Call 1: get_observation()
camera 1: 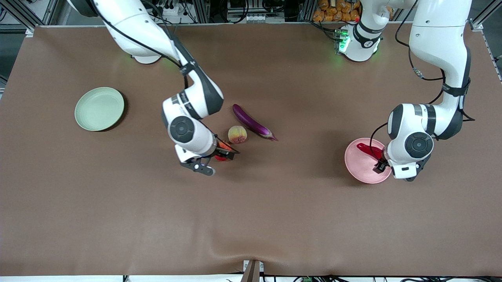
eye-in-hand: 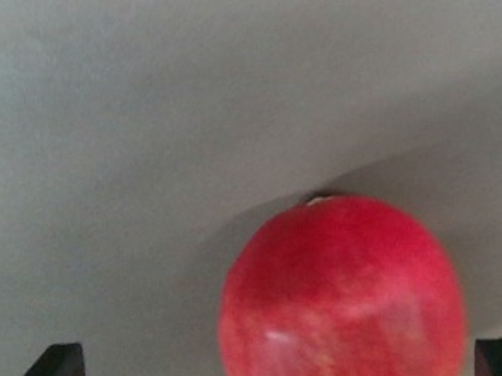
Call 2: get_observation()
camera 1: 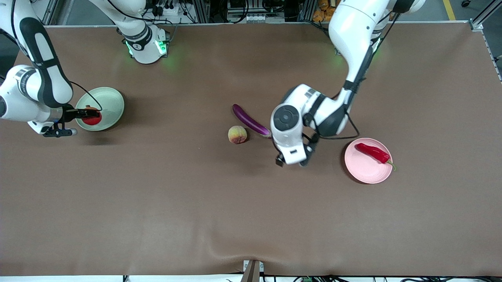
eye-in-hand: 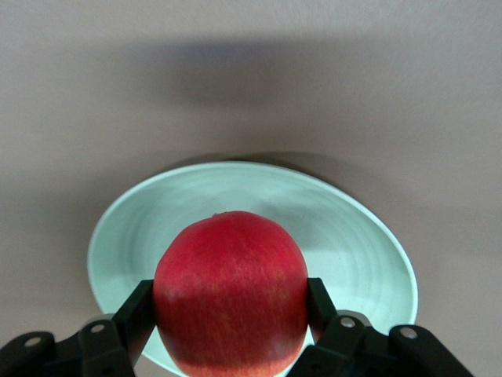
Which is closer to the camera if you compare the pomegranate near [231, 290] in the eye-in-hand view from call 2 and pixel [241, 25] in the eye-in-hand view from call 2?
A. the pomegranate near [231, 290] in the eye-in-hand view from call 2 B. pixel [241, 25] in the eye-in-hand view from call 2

A

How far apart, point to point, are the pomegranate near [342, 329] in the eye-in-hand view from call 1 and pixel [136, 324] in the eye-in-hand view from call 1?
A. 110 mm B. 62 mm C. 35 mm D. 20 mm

A

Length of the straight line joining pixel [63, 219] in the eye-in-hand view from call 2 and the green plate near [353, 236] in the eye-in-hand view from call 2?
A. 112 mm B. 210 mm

B

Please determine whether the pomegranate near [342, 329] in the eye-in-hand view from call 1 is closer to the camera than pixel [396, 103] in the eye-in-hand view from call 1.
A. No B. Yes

B

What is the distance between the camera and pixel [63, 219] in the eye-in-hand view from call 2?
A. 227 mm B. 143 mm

A

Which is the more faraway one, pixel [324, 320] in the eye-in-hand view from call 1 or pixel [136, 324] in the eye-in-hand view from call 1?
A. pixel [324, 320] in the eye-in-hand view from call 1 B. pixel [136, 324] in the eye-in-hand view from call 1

B

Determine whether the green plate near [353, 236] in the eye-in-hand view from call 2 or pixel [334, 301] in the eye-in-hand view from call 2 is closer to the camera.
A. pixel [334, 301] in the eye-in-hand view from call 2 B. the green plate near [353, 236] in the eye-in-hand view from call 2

B

